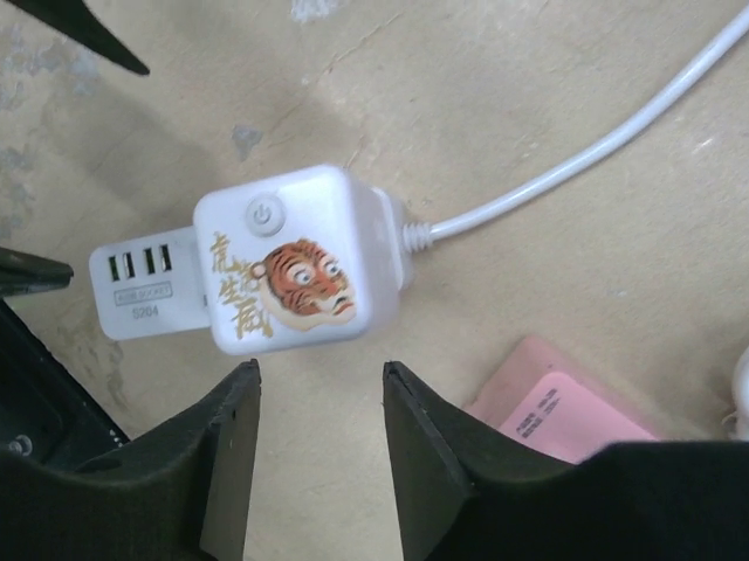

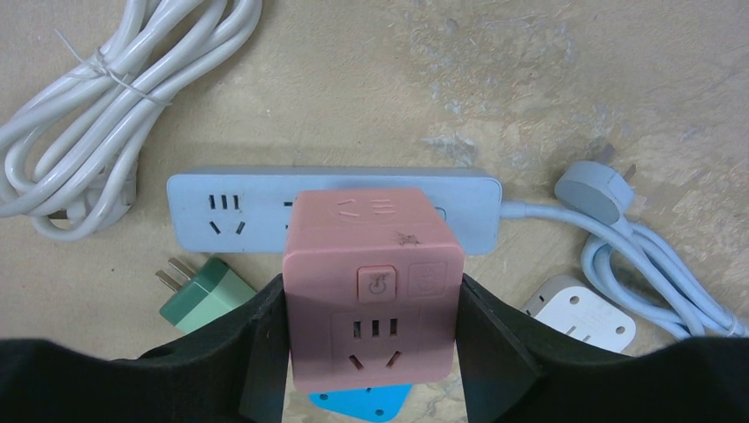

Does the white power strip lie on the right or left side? Right
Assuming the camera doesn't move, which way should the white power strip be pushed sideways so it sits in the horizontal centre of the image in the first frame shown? Right
